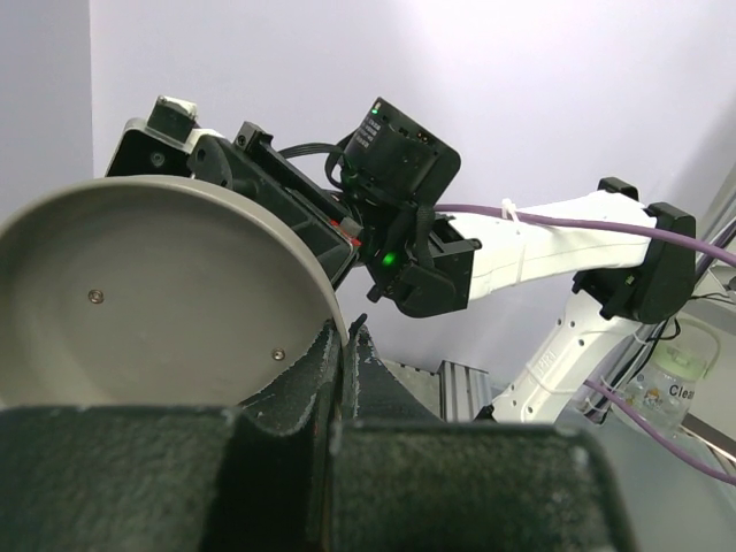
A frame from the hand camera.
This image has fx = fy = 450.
[request] Is the spot at pixel (689,467) nearer the camera than the spot at pixel (47,262), or is it the reverse?
[reply] The spot at pixel (47,262).
[request] Depth check: is the spot at pixel (516,345) in front of the spot at pixel (109,107) from the camera's point of view? Yes or no?
[reply] No.
[request] How far is the spot at pixel (551,227) from where the picture was taken?
[reply] 0.380 m.
[request] Estimate the camera's range to the spot at pixel (518,142).
[reply] 0.693 m.
[request] Could you work out the distance between the spot at pixel (109,107) and the spot at pixel (407,50)?
[reply] 0.497 m.
[request] I need to know: is the spot at pixel (407,50) over 2 m from the camera? Yes or no?
[reply] No.
[request] Between the spot at pixel (47,262) and the spot at pixel (518,142), how far is it?
[reply] 0.677 m.
